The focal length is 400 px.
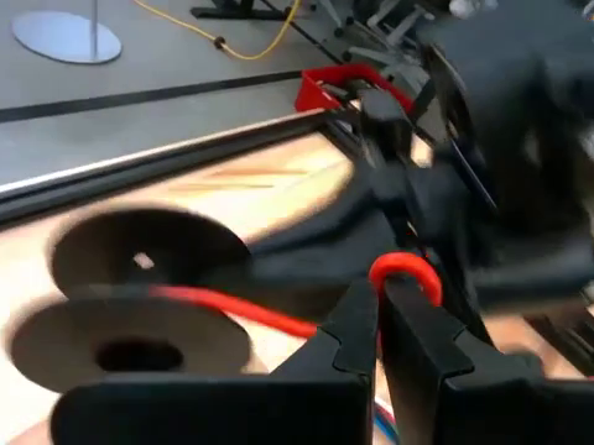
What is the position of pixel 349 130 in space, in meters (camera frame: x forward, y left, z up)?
(0.555, -0.074, 0.128)

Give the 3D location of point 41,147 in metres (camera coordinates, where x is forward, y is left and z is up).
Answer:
(1.444, 0.872, 0.256)

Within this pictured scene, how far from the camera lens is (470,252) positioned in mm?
127

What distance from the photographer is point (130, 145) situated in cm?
159.0

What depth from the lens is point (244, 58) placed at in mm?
2372

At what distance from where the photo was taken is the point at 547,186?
0.10 metres

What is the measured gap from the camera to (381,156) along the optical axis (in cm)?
19.7

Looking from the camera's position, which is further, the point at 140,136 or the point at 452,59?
the point at 140,136

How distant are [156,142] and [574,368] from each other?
1579mm

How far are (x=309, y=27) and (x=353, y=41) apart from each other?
0.35 metres

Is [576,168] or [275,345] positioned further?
[275,345]

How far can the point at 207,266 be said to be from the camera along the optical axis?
0.15m

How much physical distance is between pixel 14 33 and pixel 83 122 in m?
0.61

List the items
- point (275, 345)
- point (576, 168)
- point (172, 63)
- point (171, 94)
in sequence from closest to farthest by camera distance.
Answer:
point (576, 168) → point (275, 345) → point (171, 94) → point (172, 63)

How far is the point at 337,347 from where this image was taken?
0.216 ft

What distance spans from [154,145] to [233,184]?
4.337ft

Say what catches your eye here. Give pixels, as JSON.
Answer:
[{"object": "thin red cord", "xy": [229, 310]}]

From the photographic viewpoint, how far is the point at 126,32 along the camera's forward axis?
2.12 meters
